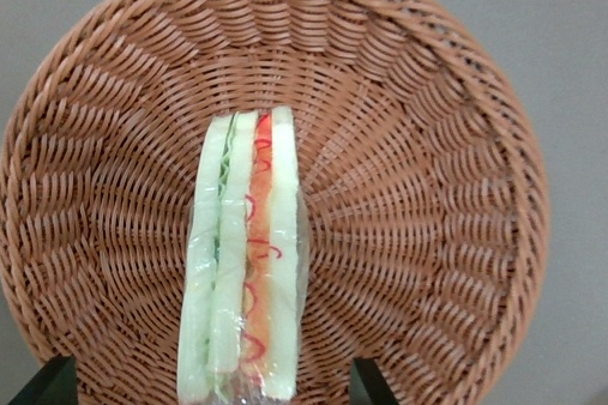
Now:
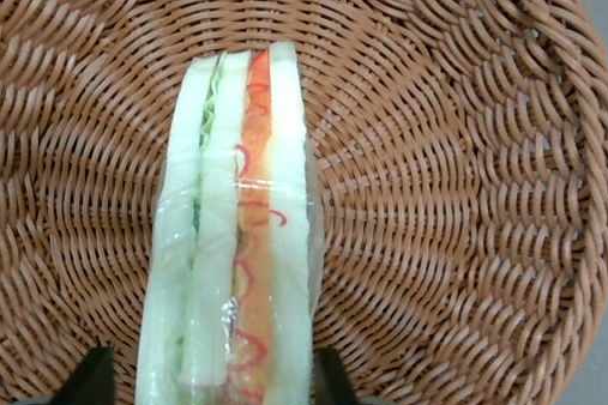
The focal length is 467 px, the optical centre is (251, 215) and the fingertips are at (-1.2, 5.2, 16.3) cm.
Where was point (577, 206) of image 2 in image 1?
[510, 236]
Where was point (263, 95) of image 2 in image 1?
[266, 151]
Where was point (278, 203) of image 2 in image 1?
[276, 240]
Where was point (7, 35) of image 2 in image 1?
[70, 103]
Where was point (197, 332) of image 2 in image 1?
[218, 337]
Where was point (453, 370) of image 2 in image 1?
[420, 360]
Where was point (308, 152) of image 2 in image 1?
[299, 200]
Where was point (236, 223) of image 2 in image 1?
[245, 257]
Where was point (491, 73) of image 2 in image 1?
[447, 128]
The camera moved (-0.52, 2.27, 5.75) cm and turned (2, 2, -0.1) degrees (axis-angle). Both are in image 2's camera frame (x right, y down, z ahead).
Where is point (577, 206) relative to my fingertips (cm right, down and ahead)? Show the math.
Same point in image 1: (510, 236)
Lens distortion: small
With the camera's turn undone = (510, 236) rotated by (-2, -2, 0.1) degrees = (490, 252)
Parallax in x = 490 − 577 = -87 px
Pixels from centre = 490 − 251 = 239 px
Depth = (focal length × move right − pixels from centre × move ahead) / parallax = (467 × (-0.52) − 239 × 5.75) / (-87) = (-242.84 − 1374.25) / (-87) = -1617.09 / (-87) = 18.6 cm
Right of the camera ≈ 13.2 cm
Down from the camera ≈ -0.4 cm
From the fingertips = (right, down, depth) − fingertips = (13.2, -0.4, 18.6) − (-1.2, 5.2, 16.3) = (14.4, -5.6, 2.3) cm
Would closing now pinch that exact spot? no
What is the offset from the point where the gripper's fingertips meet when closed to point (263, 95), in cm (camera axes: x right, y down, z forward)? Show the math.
Same point in image 1: (266, 151)
Lens distortion: small
With the camera's turn undone = (266, 151) rotated by (-2, -2, 0.1) degrees = (250, 168)
Parallax in y = 168 − 95 = 73 px
Pixels from centre = 168 − 215 = -47 px
Depth = (focal length × move down − pixels from centre × move ahead) / parallax = (467 × 2.27 − (-47) × 5.75) / 73 = (1060.09 − (-270.25)) / 73 = 1330.34 / 73 = 18.2 cm
Right of the camera = (x − centre x) × depth / focal length = (263 − 251) × 18.2 / 467 = 0.5 cm
Down from the camera = (y − centre y) × depth / focal length = (95 − 215) × 18.2 / 467 = -4.7 cm
From the fingertips = (right, down, depth) − fingertips = (0.5, -4.7, 18.2) − (-1.2, 5.2, 16.3) = (1.7, -9.9, 1.9) cm
Would closing now pinch that exact spot? no
